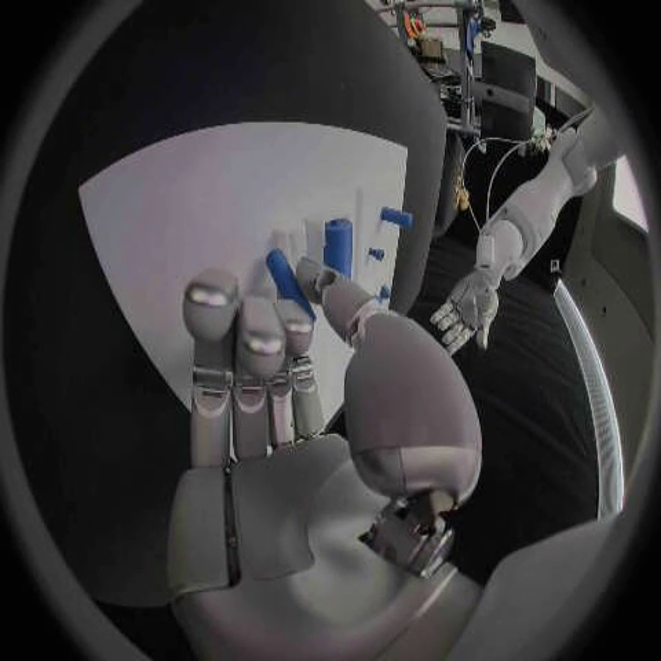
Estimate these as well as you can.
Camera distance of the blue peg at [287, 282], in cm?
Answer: Depth: 12.1 centimetres.
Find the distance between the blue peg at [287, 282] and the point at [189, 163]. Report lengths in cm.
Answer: I get 8.7 centimetres.
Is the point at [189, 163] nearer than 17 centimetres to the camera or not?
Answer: yes
